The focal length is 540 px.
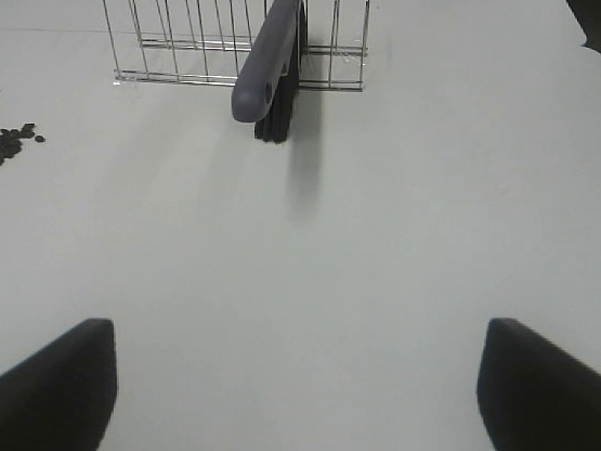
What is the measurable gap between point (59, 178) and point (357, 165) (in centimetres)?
29.5

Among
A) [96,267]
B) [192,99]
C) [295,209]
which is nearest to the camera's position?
[96,267]

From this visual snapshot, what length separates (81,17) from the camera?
2.509 ft

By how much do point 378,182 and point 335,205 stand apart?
0.05 meters

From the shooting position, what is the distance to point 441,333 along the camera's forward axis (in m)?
0.41

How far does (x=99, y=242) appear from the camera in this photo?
475 millimetres

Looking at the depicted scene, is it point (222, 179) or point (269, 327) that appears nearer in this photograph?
point (269, 327)

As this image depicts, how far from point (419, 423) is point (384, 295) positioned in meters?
0.10

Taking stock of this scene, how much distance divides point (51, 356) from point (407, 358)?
331 mm

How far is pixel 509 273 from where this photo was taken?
44.6 centimetres

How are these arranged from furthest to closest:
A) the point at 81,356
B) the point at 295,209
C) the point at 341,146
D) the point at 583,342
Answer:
the point at 341,146
the point at 295,209
the point at 583,342
the point at 81,356

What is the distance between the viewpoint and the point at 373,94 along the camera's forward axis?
0.63 metres

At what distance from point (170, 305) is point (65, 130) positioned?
0.898 ft

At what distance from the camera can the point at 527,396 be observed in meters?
0.10

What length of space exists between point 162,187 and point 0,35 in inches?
15.92

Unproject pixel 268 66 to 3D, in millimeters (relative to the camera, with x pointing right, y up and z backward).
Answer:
(-26, 129, -439)

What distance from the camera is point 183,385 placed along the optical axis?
15.11 inches

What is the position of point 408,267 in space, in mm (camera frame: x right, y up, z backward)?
(90, -35, -452)

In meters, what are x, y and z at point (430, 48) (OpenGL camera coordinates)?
(0.168, 0.229, -0.701)

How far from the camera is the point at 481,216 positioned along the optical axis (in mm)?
491

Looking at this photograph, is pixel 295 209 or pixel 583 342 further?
pixel 295 209

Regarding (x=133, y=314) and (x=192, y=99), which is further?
(x=192, y=99)

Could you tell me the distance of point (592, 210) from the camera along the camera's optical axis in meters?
0.49
